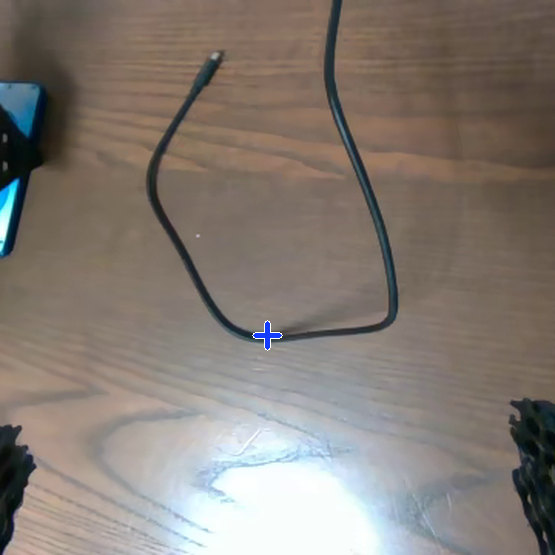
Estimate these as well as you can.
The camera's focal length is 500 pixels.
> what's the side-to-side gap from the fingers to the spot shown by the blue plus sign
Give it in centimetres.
right 0.9 cm
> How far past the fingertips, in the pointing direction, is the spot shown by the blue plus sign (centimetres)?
23.1 cm
